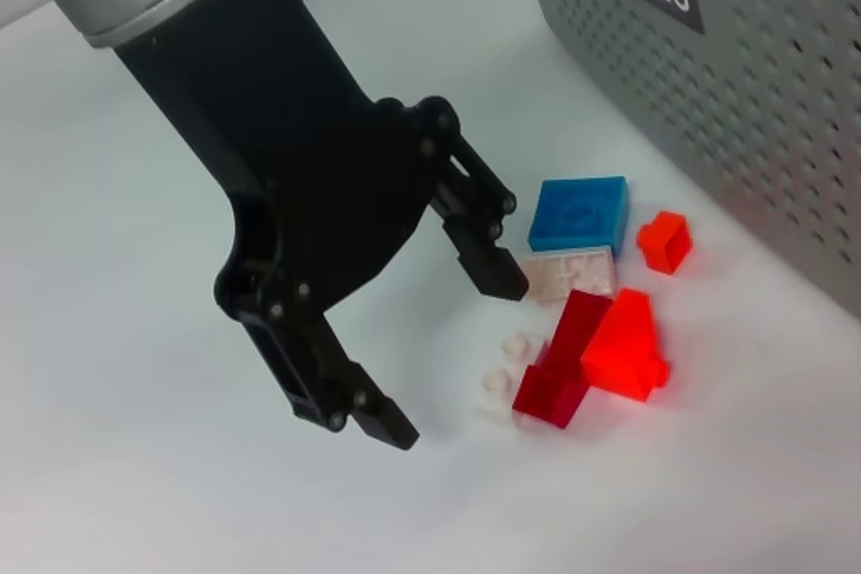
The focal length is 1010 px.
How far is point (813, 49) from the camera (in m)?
0.243
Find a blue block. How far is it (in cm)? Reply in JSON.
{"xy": [583, 213], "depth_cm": 37.9}
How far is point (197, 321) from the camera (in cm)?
43.5
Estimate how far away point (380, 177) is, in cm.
28.6
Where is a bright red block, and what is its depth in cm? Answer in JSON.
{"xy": [665, 242], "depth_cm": 34.8}
